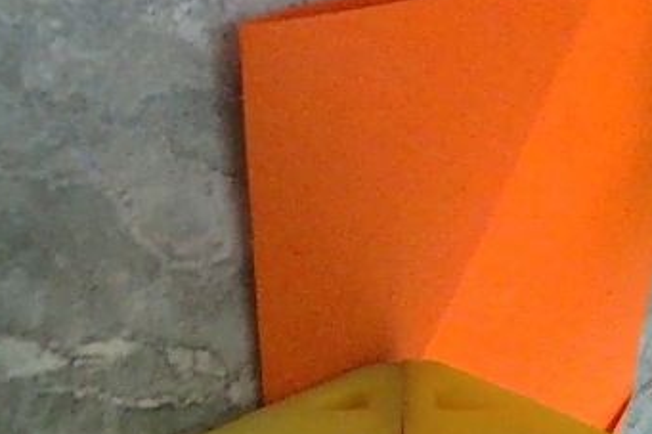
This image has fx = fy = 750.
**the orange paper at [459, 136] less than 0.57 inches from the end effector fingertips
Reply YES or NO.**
NO

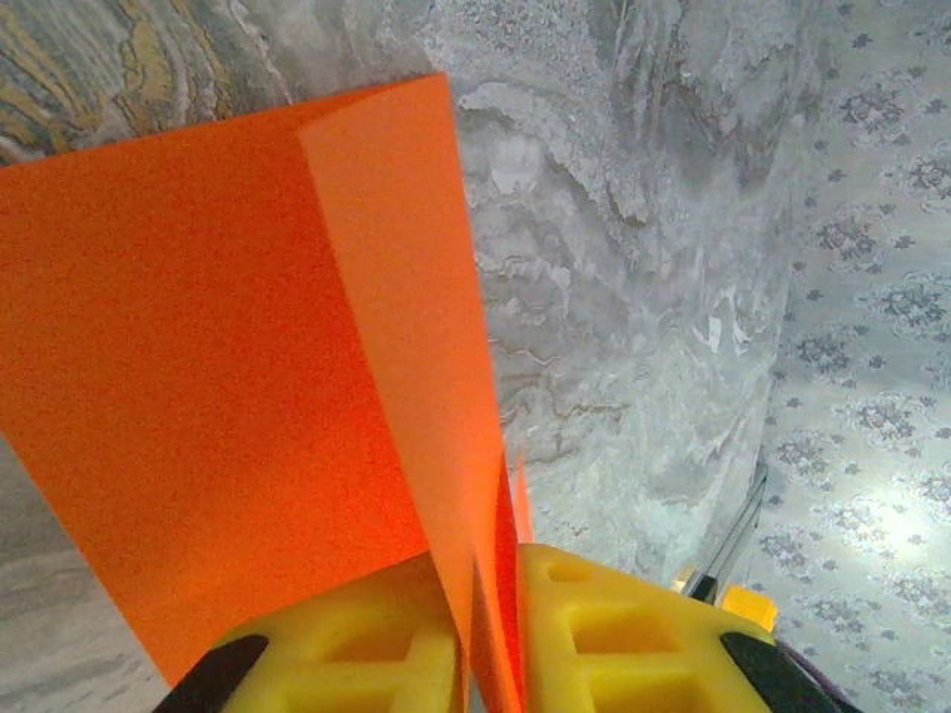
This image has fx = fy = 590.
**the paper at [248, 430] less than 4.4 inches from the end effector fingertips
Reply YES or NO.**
YES

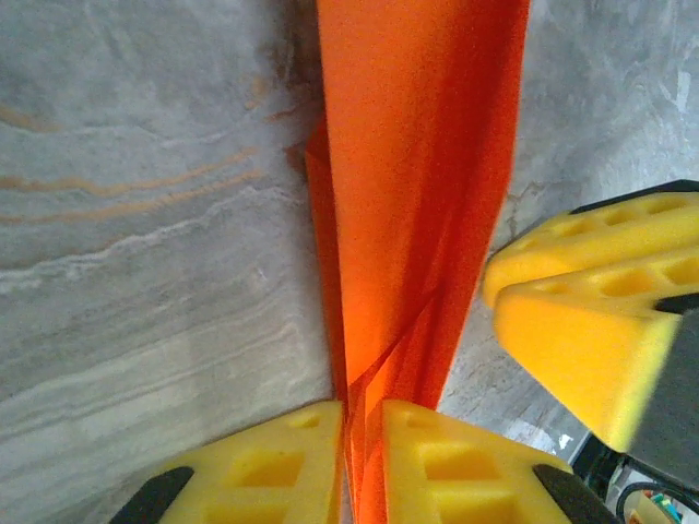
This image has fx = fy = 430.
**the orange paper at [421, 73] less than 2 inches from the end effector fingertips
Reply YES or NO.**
NO

